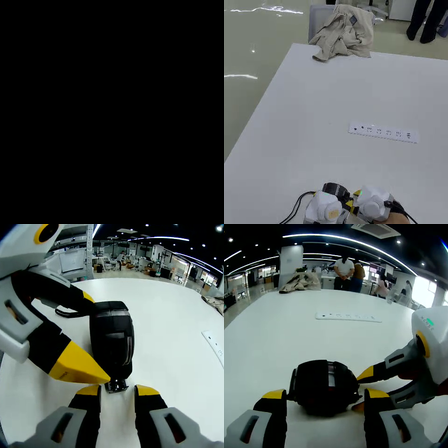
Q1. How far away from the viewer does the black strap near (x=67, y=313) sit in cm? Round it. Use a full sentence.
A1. Looking through the camera, the black strap near (x=67, y=313) is about 23 centimetres away.

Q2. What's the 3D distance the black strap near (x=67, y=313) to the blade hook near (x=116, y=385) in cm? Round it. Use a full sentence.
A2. The Euclidean distance from the black strap near (x=67, y=313) to the blade hook near (x=116, y=385) measures 20 centimetres.

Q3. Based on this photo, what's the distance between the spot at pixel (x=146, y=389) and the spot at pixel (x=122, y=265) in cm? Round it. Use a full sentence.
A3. The spot at pixel (x=122, y=265) lies at a distance from the spot at pixel (x=146, y=389) of about 562 centimetres.

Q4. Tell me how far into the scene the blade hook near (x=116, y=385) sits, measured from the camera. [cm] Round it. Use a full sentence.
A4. The estimated depth of the blade hook near (x=116, y=385) from the camera is 11 centimetres.

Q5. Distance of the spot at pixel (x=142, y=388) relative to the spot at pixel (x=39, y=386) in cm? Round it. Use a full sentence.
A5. As the crow flies, the spot at pixel (x=39, y=386) to the spot at pixel (x=142, y=388) is 16 centimetres.

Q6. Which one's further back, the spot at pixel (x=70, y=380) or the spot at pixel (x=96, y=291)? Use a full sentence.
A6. Seen from the camera, of the spot at pixel (x=70, y=380) and the spot at pixel (x=96, y=291) the further one is the spot at pixel (x=96, y=291).

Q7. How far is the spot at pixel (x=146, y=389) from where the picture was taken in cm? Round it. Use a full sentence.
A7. The z-distance from the camera to the spot at pixel (x=146, y=389) is 9 centimetres.

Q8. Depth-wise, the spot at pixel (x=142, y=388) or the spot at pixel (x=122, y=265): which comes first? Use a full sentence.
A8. For the spot at pixel (x=142, y=388) versus the spot at pixel (x=122, y=265), closer to the camera is the spot at pixel (x=142, y=388).

